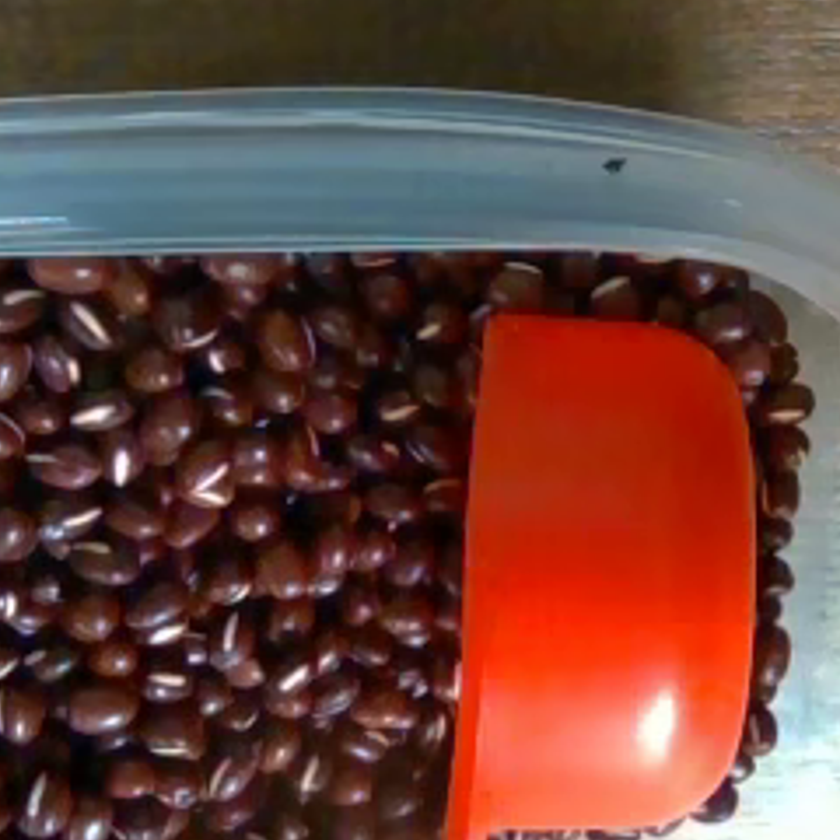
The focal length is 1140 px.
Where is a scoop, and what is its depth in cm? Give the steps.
Pixel: (607, 509)
Endpoints: (461, 704), (739, 731)
Apparent size = sqrt((739 - 461)^2 + (731 - 704)^2) = 279 px
True size ≈ 2.8 cm
Distance from the camera = focal length * true size / apparent size = 1140 * 2.8 / 279 = 11.4 cm
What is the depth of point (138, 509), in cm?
12.3
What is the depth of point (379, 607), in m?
0.132
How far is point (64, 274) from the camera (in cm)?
11.3
